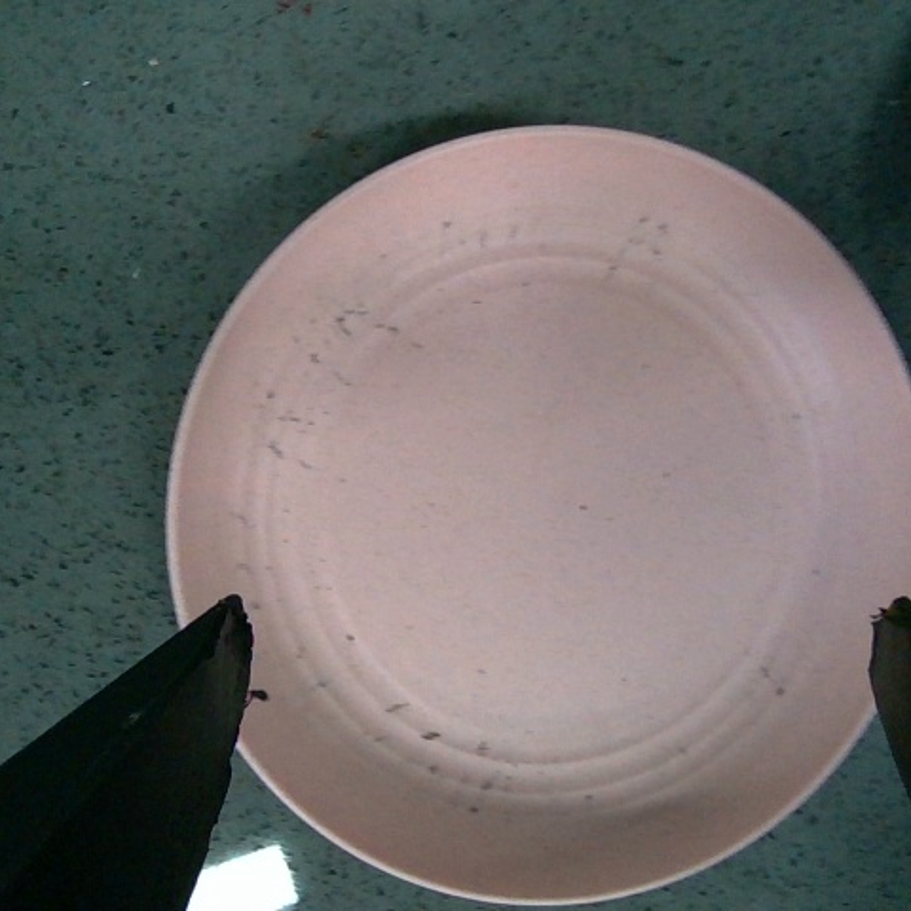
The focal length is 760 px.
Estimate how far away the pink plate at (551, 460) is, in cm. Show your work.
Real size ≈ 21.9 cm
Opposite edges: (389, 167), (716, 860)
Apparent size = √((716 − 389)² + (860 − 167)²) = 766 px
Distance from the camera = focal length × real size / apparent size = 760 × 21.9 / 766 = 21.7 cm
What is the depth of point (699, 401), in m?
0.24
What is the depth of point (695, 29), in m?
0.25
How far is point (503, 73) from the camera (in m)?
0.24
